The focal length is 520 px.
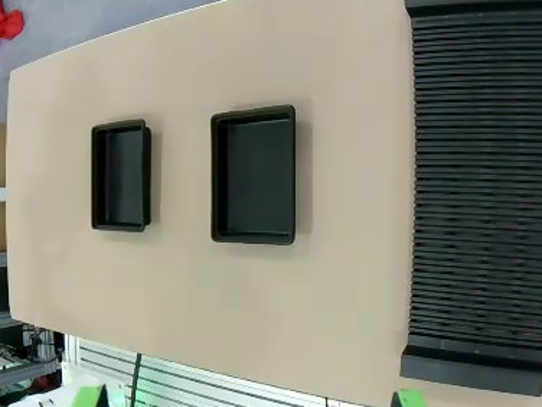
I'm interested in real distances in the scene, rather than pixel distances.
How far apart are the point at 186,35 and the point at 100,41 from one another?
223mm

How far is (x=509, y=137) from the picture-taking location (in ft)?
1.823

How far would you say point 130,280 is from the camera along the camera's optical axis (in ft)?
2.923

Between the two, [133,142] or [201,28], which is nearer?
[201,28]

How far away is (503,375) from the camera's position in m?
0.529

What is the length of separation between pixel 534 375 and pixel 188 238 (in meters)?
0.551

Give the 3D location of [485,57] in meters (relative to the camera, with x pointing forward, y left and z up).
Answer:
(0.568, -0.256, 0.179)

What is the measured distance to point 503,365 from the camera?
21.17 inches

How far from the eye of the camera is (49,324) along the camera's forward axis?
1.025 m

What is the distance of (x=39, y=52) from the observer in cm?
245.2

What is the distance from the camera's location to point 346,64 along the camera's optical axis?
0.684m

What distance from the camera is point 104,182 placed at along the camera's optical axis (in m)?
0.921

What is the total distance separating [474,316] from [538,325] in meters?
0.079

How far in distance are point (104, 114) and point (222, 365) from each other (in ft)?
1.661

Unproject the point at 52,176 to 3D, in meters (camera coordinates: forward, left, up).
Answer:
(1.012, 0.454, 0.063)

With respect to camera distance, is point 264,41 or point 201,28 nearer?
point 264,41

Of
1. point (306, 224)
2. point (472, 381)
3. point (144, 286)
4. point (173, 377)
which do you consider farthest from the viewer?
point (173, 377)

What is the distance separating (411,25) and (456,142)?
15.9 centimetres

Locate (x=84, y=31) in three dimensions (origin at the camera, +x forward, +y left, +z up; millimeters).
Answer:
(2253, 869, 835)

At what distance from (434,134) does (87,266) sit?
2.253 ft

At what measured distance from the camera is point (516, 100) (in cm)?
55.1

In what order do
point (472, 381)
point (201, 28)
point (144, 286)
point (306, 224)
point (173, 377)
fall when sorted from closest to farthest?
point (472, 381) < point (306, 224) < point (201, 28) < point (144, 286) < point (173, 377)

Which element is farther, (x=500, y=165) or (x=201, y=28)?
(x=201, y=28)
